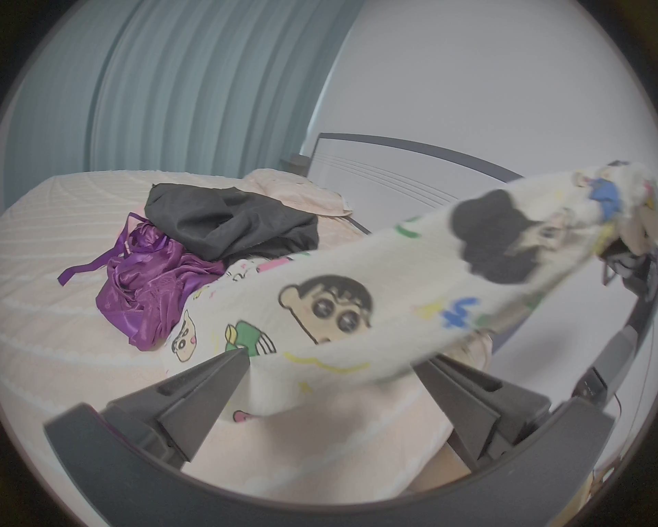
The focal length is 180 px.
deeper of the surface at (173, 249) and the surface at (352, 195): The surface at (352, 195).
which nearer the surface at (306, 139) vs the surface at (256, 105): The surface at (256, 105).
viewer distance to the surface at (252, 128): 113.7cm.
the surface at (407, 408) → the surface at (352, 195) length: 88.1cm.
farther target (the surface at (407, 408), the surface at (199, 170)): The surface at (199, 170).
measured distance the surface at (252, 128) to the surface at (256, 105): 18.5cm.
spatial distance the surface at (173, 249) to the surface at (306, 139): 158.2cm.
